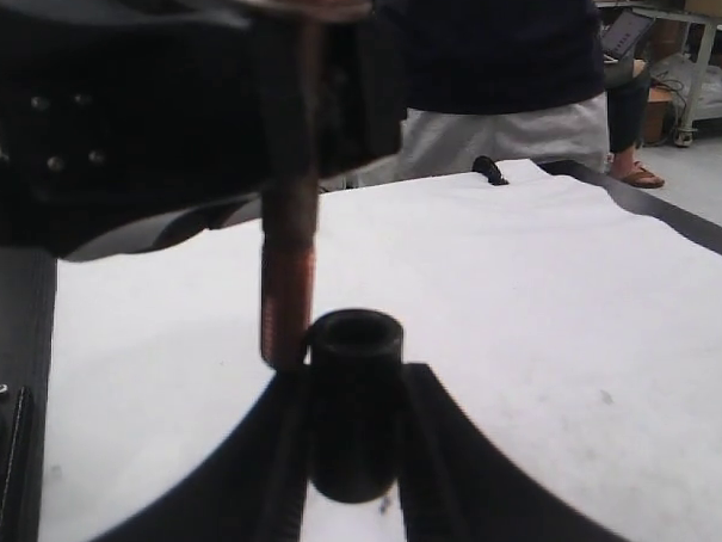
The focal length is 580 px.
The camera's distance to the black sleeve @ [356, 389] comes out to 10.6 centimetres.
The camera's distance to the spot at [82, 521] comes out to 32.1 centimetres.
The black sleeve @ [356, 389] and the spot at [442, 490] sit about 3.2 centimetres from each other.
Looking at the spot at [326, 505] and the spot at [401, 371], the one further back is the spot at [326, 505].
